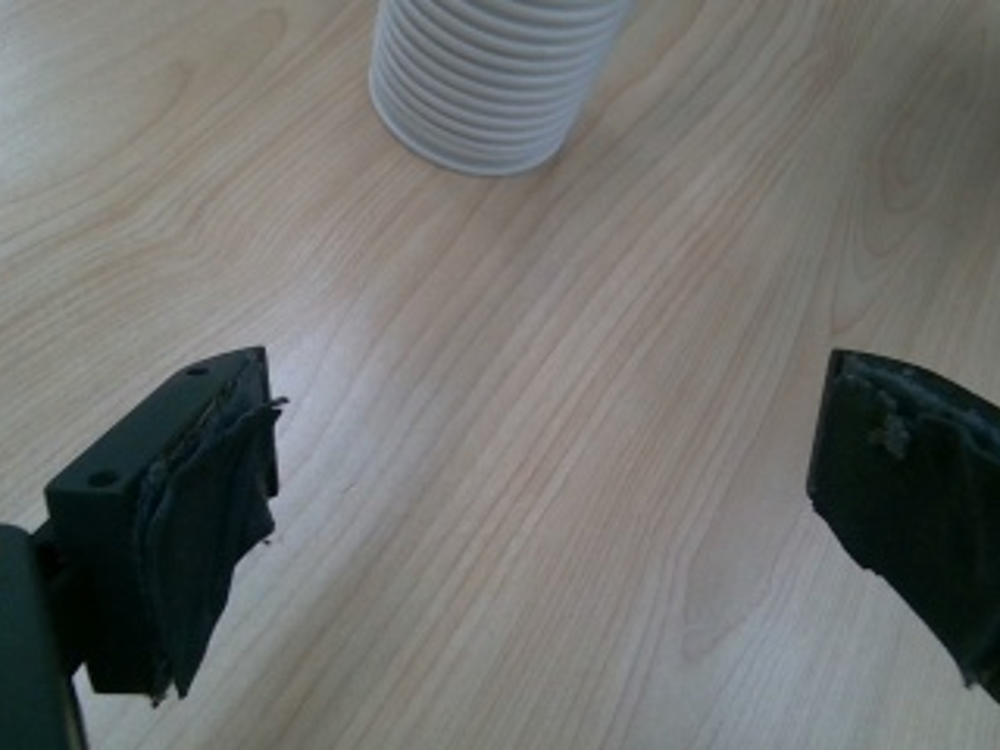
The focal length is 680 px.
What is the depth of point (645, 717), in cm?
16.3
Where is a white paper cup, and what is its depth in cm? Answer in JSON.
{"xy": [485, 67], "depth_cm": 18.8}
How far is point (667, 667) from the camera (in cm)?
16.9
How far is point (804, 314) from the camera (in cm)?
23.3
